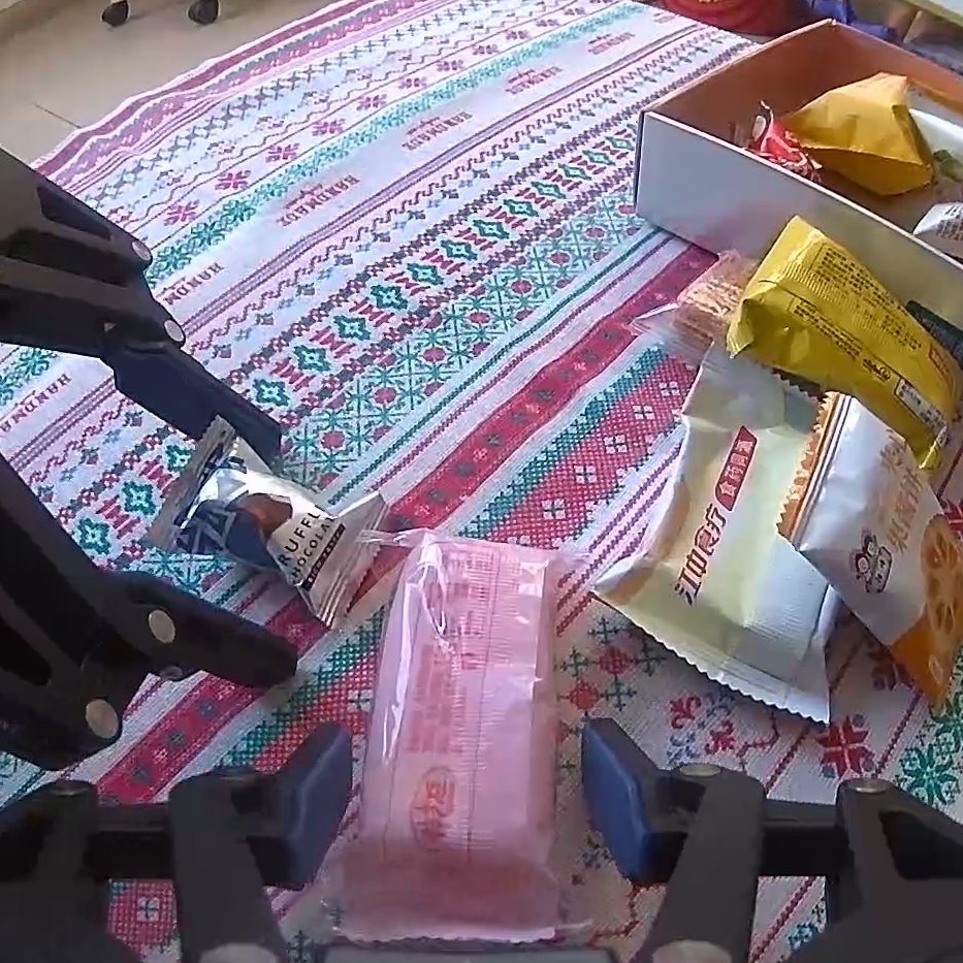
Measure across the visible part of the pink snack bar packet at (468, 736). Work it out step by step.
Physical size ≈ 3.3 cm
Edges: (367, 736), (556, 736)
Apparent size = 556 - 367 = 189 px
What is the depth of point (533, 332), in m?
0.24
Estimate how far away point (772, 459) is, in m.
0.19
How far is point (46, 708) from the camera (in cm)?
11.0
